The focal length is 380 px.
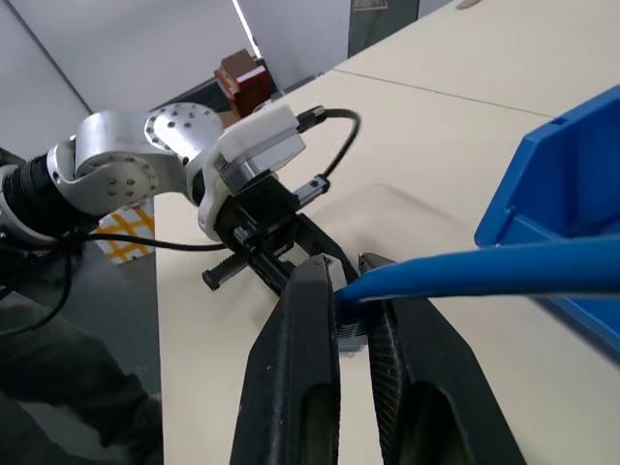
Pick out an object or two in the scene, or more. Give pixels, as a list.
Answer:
- blue cable [483,267]

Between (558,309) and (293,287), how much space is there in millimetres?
182

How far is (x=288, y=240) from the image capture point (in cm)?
25.4

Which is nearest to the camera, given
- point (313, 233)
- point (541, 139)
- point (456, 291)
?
point (456, 291)

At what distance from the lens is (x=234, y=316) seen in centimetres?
29.0

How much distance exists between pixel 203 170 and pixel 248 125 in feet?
0.135

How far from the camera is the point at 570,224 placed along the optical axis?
0.684 ft

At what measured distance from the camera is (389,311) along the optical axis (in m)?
0.071

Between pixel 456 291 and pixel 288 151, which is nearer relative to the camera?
pixel 456 291

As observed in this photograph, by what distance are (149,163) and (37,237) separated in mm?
110

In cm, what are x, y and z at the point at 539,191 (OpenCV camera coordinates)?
(11.3, -2.1, 18.2)

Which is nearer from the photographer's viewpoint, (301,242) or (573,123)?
(573,123)

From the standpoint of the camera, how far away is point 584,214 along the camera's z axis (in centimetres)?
20.9

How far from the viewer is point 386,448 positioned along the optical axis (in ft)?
0.225

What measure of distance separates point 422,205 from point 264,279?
0.147 meters

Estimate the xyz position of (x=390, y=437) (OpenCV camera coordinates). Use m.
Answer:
(0.015, 0.035, 0.065)

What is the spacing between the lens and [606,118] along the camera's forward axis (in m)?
0.177

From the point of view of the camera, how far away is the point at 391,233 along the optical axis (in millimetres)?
297
